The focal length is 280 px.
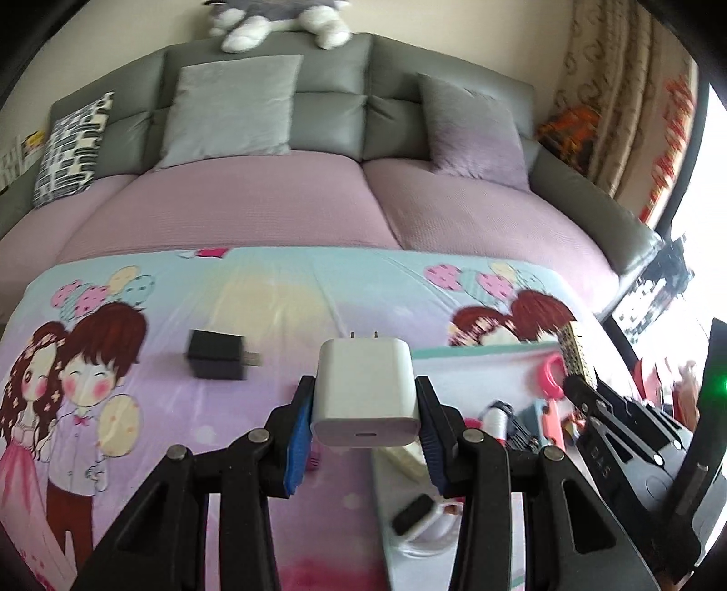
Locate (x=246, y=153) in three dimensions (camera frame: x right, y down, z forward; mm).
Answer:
(-317, -439, 629)

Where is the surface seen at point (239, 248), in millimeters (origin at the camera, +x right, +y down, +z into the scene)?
(-180, -94, 374)

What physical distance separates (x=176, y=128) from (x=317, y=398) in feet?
2.883

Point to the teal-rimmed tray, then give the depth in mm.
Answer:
[482,353], 269 mm

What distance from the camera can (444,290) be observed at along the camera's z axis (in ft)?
1.186

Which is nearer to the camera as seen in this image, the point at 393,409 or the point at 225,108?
the point at 393,409

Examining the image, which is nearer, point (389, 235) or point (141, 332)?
point (141, 332)

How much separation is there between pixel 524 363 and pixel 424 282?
16.9 centimetres

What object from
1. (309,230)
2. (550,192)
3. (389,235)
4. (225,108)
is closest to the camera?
(309,230)

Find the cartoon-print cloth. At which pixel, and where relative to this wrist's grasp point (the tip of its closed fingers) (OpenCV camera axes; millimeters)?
(282, 296), offset (-92, -55, 183)

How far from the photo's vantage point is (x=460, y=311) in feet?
1.108

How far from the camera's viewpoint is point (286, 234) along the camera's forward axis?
423 millimetres

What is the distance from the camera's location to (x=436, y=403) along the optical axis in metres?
0.095

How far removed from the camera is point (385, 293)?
1.116 feet

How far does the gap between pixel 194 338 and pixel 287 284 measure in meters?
0.140

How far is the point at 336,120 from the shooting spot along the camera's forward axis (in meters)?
0.752

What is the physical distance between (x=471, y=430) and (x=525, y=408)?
0.746ft

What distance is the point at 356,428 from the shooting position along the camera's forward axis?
0.324 ft

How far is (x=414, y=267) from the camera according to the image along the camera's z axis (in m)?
0.390
